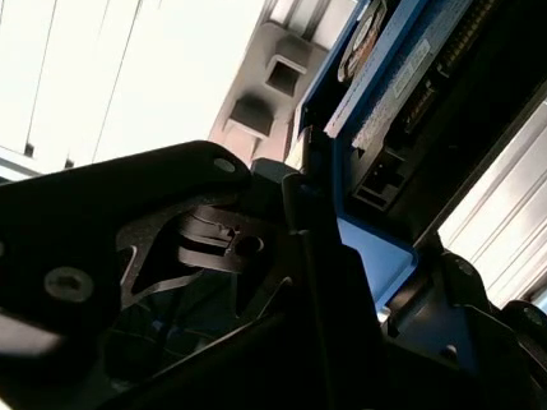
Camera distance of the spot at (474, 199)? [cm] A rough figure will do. 51 cm
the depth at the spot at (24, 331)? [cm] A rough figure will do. 7 cm
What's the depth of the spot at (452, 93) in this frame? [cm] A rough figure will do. 11 cm
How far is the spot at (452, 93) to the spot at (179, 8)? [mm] 375 mm
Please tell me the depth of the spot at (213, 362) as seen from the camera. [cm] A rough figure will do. 7 cm
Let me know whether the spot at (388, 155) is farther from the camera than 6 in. nope
